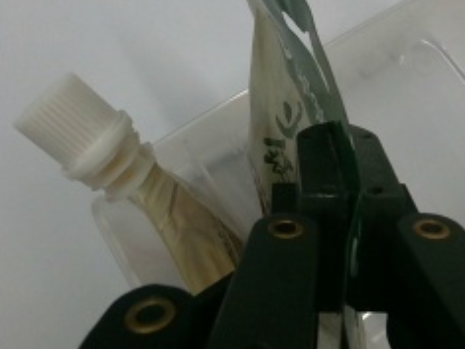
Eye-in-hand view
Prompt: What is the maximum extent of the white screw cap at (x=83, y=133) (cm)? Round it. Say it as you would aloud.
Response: Three centimetres.

